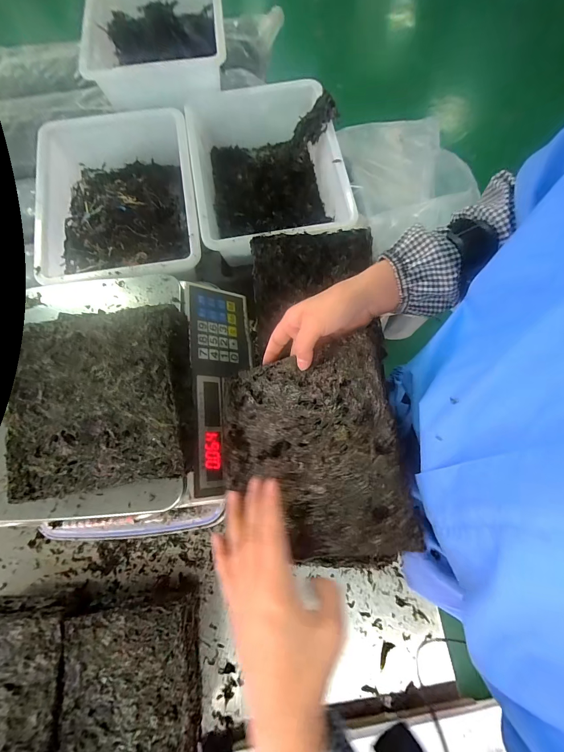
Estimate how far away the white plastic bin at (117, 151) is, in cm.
63.1
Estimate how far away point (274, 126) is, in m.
0.608
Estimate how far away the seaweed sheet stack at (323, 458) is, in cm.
32.1
